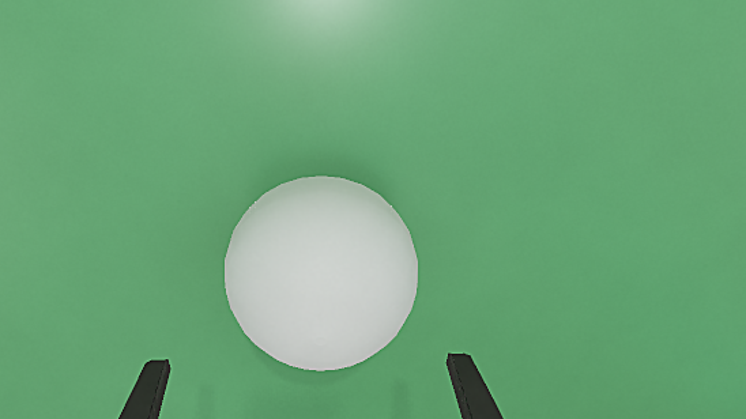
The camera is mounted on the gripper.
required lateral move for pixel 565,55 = Right
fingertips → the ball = 25 millimeters
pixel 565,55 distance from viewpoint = 169 millimeters
